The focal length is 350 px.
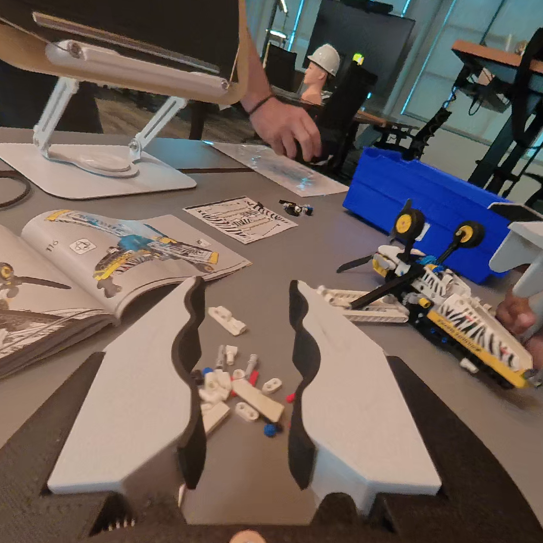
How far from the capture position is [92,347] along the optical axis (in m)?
0.222

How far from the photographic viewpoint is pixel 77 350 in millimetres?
215

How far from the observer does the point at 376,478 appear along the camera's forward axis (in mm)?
60

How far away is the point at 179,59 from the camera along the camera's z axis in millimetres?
413

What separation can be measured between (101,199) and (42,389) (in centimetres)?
28.2

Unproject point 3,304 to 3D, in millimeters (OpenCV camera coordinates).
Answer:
(-166, 22, 205)

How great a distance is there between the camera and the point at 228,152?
78.9 cm

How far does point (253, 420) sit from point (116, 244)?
7.36 inches

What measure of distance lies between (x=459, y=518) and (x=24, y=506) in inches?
2.90

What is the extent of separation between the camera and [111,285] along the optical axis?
9.89 inches

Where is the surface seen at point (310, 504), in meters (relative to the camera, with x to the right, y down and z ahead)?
(0.021, 0.129, 0.176)

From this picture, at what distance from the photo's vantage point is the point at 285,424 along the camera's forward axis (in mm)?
217

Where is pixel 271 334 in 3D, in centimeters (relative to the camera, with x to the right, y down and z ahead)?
(-0.1, 5.7, 29.6)

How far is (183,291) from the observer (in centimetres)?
12.0

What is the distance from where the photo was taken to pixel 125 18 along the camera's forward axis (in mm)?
361

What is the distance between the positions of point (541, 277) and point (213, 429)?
0.997 feet
